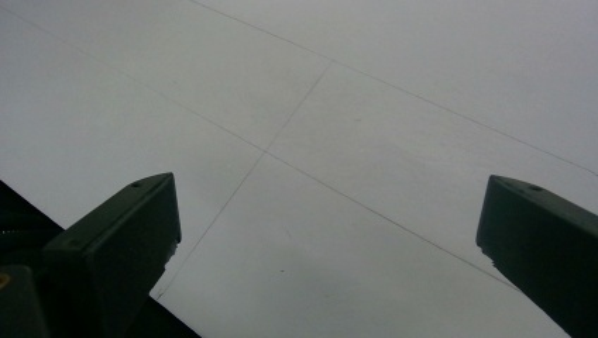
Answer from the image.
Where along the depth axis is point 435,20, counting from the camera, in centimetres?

25.1cm

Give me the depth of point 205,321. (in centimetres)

16.8cm

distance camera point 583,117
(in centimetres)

20.8cm

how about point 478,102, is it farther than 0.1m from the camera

yep

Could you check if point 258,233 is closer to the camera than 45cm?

yep

